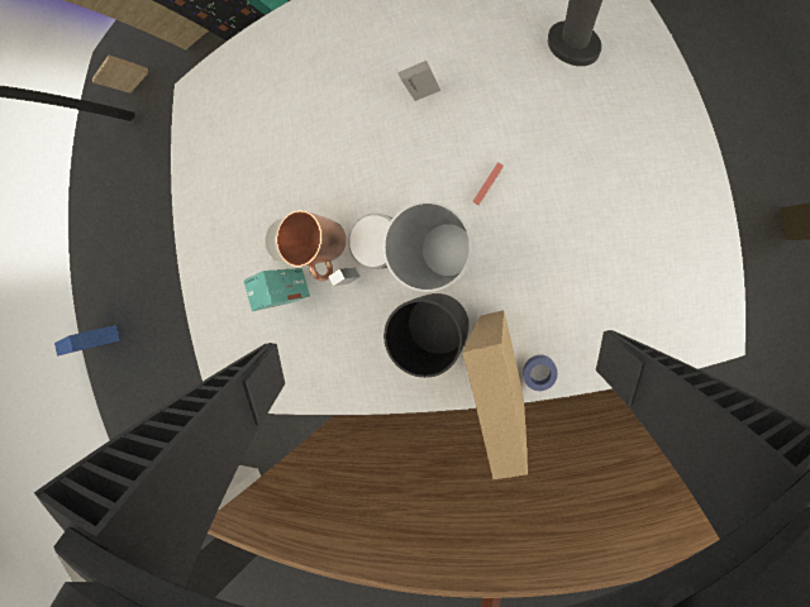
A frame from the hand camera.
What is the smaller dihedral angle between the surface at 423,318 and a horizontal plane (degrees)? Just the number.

0

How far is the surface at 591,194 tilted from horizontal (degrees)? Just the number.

0

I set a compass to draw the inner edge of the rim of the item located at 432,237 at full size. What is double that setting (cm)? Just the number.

9

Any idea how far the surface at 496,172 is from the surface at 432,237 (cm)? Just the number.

14

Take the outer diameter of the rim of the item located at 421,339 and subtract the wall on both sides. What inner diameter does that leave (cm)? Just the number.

10

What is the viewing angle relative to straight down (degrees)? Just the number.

19

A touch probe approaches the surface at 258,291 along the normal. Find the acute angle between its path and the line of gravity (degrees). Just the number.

0

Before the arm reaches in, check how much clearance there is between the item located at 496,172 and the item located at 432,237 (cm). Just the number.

4

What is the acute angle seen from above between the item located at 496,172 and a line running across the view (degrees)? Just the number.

57

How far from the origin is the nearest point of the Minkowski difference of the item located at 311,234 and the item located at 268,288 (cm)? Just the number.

3

